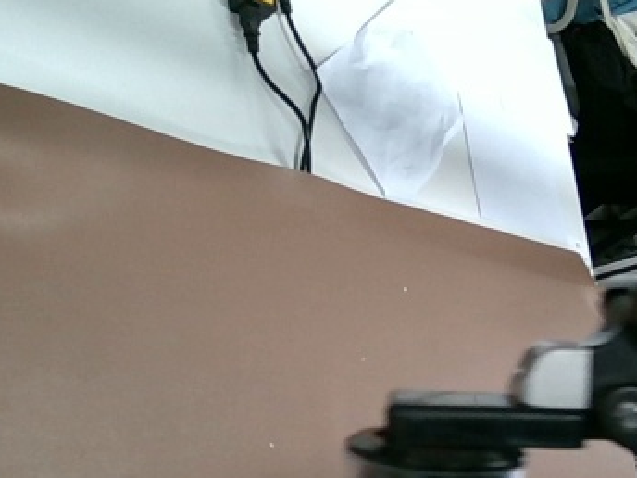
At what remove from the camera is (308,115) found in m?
0.845

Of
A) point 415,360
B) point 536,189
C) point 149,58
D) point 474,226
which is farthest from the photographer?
point 536,189

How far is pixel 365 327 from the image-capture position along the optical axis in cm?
79.5

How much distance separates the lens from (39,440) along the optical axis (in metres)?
0.515

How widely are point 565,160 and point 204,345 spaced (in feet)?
3.106

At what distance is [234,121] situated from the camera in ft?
2.493

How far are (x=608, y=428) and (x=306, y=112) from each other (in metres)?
0.734

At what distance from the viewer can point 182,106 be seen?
718 mm

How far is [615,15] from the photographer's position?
2.190 metres

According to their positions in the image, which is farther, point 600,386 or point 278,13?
point 278,13

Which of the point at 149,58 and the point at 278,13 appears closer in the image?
the point at 149,58

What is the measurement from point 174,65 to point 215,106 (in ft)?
0.172

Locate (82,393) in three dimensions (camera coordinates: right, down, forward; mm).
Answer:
(-175, 116, 547)

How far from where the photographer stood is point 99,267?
0.592 m

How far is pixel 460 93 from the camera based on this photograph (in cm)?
112.4

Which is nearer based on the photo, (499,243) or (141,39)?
(141,39)

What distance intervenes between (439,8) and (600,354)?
43.08 inches

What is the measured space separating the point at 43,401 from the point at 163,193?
0.701ft

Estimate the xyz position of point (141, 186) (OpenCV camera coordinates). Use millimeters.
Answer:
(-149, -43, 646)

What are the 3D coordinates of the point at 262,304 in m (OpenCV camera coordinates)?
(-0.053, 0.064, 0.700)

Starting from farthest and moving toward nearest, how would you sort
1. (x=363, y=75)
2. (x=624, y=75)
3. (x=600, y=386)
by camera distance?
(x=624, y=75) → (x=363, y=75) → (x=600, y=386)

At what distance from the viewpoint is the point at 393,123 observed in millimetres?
953

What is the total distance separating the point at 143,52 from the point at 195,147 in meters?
0.097
